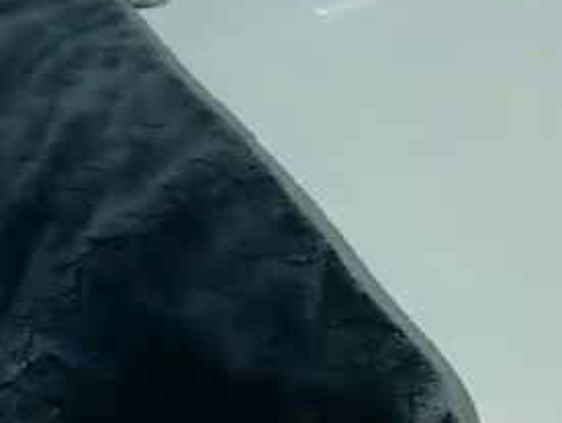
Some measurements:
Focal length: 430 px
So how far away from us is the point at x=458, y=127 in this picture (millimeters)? 188
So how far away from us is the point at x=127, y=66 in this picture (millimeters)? 228
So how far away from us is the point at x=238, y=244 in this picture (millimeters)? 151
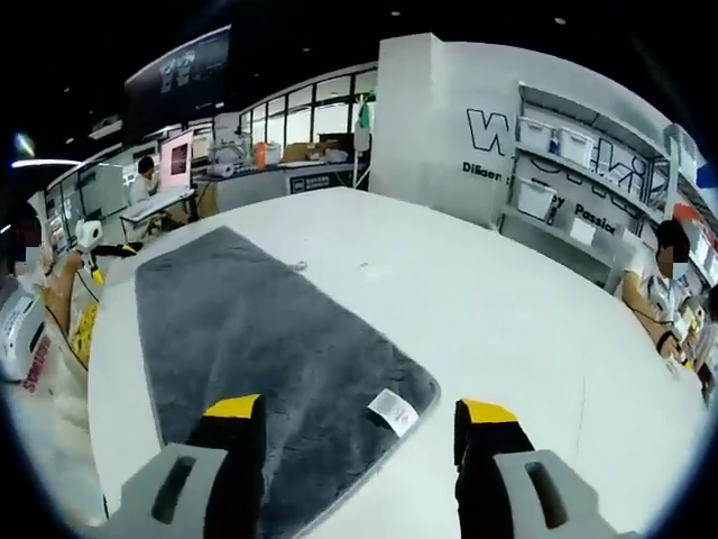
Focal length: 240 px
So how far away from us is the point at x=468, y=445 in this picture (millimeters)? 66
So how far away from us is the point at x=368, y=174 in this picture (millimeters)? 2812
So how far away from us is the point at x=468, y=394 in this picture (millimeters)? 249
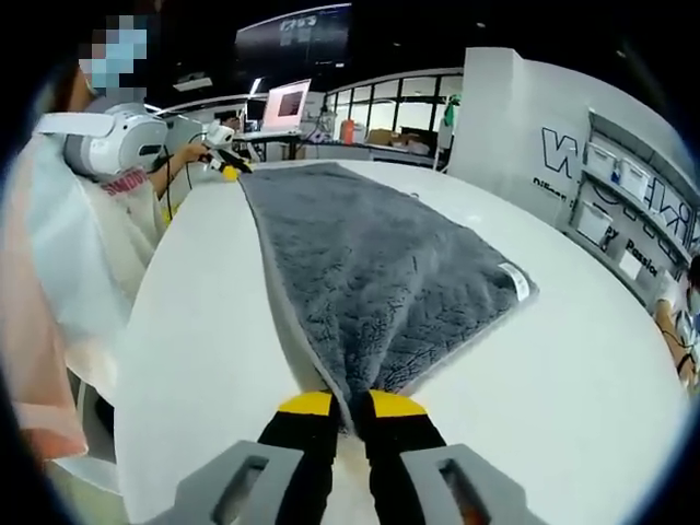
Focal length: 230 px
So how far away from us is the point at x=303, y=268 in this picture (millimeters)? 209
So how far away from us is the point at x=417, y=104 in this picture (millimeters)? 3261
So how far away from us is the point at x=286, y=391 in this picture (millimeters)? 120
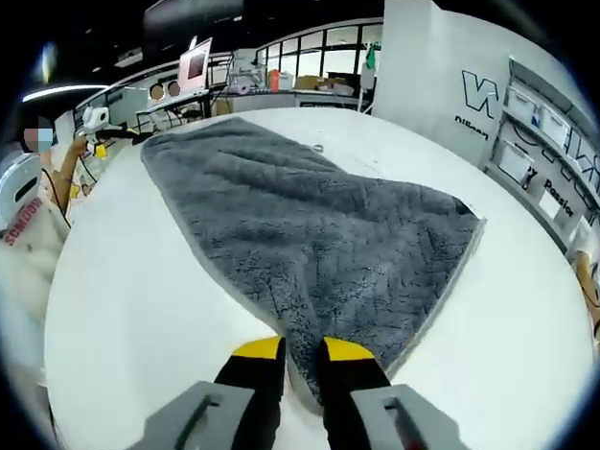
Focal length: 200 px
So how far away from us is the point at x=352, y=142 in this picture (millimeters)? 454
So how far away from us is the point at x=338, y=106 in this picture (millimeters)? 2235
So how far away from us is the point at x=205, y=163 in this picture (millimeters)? 280
